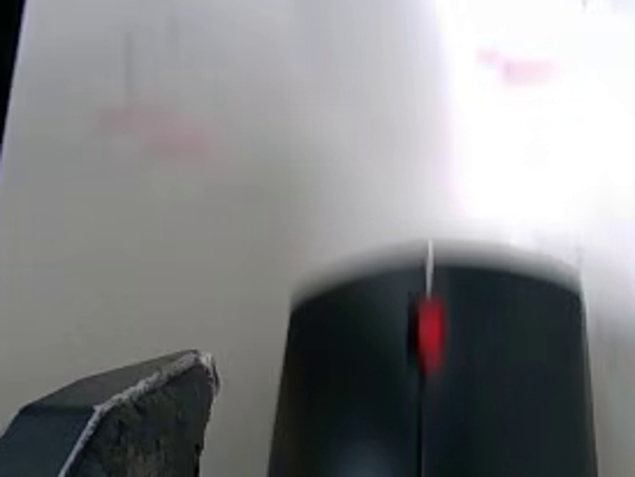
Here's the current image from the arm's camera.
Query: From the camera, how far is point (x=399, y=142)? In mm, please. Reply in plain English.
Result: Point (x=399, y=142) has a depth from the camera of 206 mm.
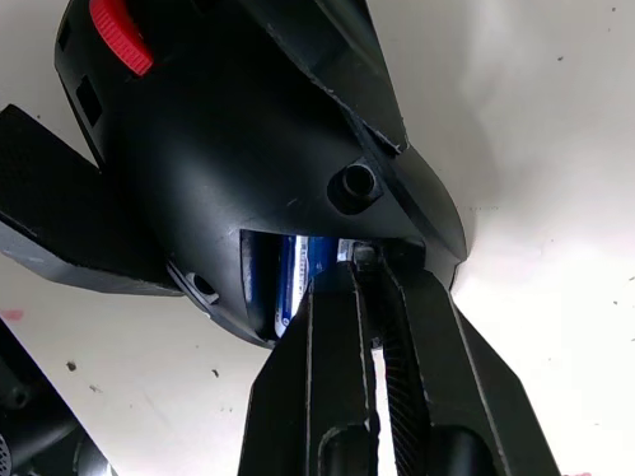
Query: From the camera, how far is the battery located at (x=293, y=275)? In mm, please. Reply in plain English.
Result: The battery located at (x=293, y=275) has a depth from the camera of 101 mm.
